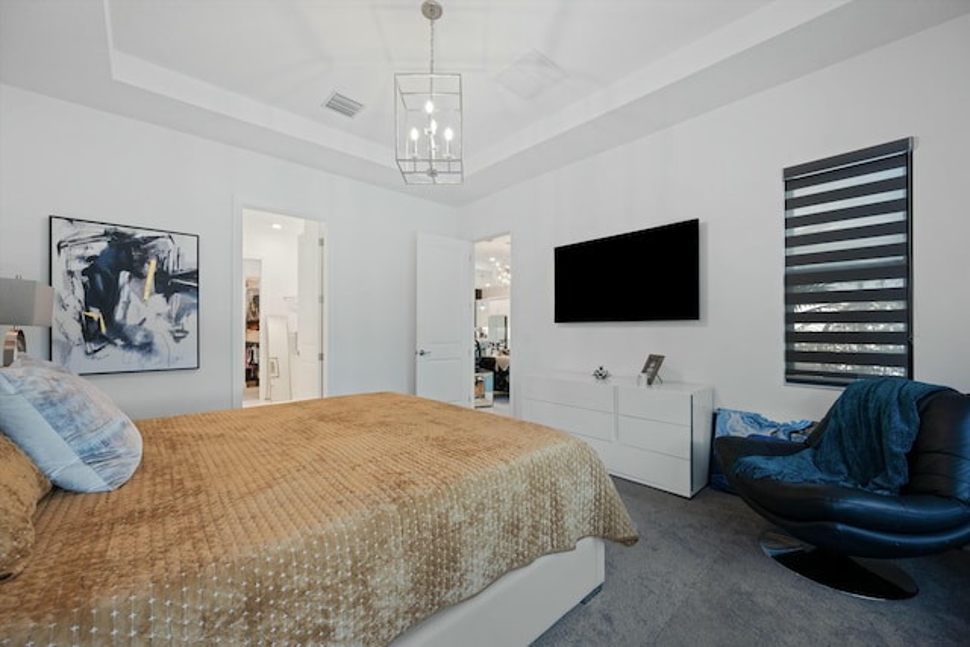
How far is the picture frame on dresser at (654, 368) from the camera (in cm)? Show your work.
Edges: (654, 353), (649, 386)
Physical size ≈ 25.5 cm
Size in pixels = √((654 - 649)² + (386 - 353)²) = 33 px
Focal length ≈ 410 px
Depth = focal length · physical size / size in pixels = 410 · 25.5 / 33 = 316.8 cm
